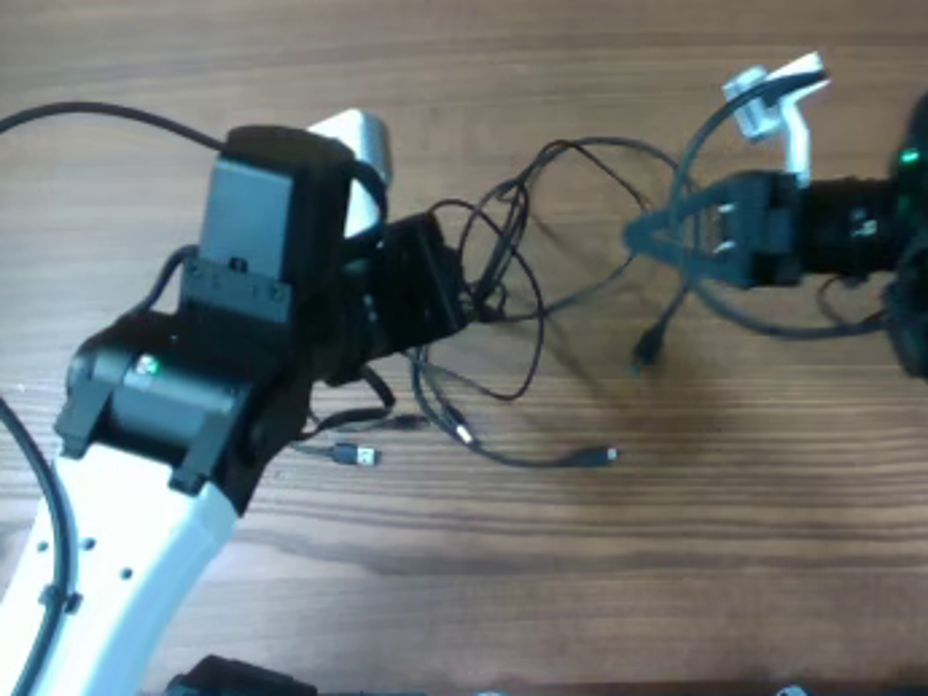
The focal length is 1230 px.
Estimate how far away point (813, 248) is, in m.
0.711
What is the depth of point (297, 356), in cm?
53.6
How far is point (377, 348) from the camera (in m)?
0.635
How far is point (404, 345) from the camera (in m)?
0.652
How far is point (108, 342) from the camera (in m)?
0.494
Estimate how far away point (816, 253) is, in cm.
71.3
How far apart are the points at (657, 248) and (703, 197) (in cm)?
3.9
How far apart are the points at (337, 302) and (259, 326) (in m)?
0.064
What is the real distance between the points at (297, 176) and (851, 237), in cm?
33.1
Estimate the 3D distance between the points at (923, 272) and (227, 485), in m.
0.396
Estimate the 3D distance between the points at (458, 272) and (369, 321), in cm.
12.8
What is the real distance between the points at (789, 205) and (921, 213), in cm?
7.2
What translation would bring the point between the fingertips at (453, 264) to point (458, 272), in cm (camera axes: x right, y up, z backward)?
0.4, -0.5, 0.9
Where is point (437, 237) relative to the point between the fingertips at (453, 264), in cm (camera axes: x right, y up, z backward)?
0.4, 1.2, 10.2
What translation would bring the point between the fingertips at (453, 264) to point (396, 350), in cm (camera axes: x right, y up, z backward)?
-2.0, -4.8, 9.0
